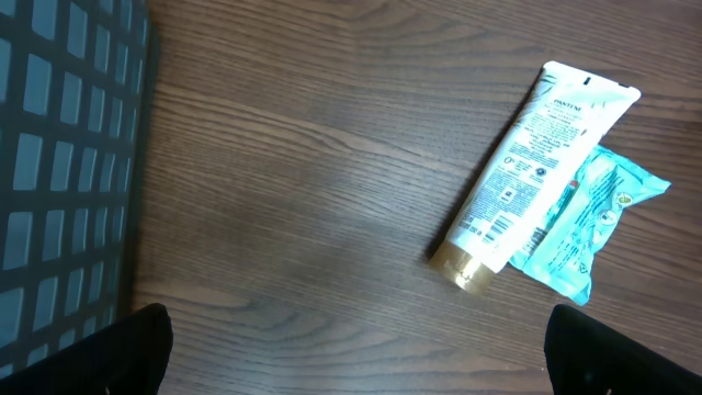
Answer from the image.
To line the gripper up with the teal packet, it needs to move seven inches to the right.
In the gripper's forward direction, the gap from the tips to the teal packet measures seven inches.
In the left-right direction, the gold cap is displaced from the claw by three inches to the right.
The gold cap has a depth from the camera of eleven inches.
